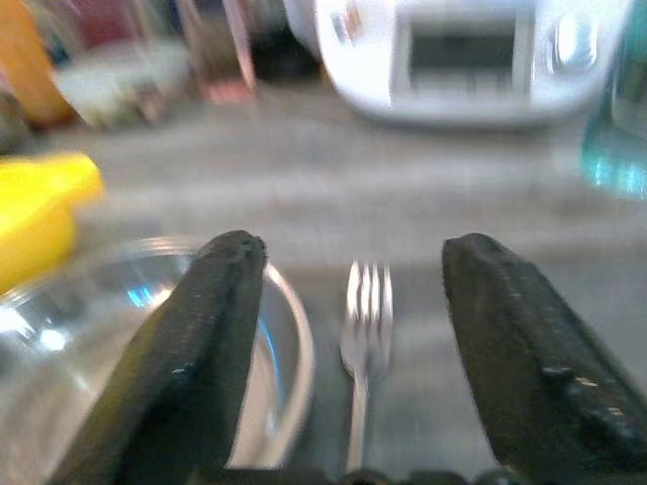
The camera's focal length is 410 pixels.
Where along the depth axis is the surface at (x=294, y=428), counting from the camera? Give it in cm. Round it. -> 13 cm
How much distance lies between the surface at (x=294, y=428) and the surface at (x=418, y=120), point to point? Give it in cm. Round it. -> 33 cm
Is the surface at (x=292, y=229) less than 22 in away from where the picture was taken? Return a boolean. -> true
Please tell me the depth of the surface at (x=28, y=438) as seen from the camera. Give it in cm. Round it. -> 17 cm
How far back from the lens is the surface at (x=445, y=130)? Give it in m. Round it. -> 0.39 m
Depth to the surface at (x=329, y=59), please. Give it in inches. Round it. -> 16 in
